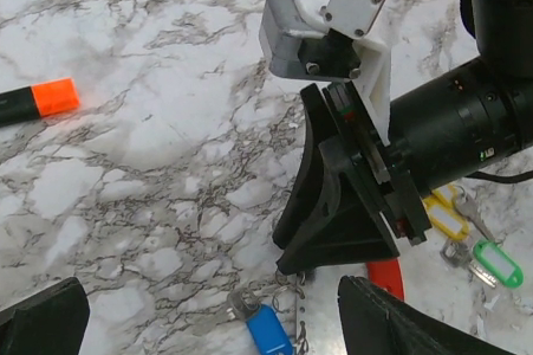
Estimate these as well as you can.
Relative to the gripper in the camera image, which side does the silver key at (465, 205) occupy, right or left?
Right
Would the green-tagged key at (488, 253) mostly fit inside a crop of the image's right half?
Yes
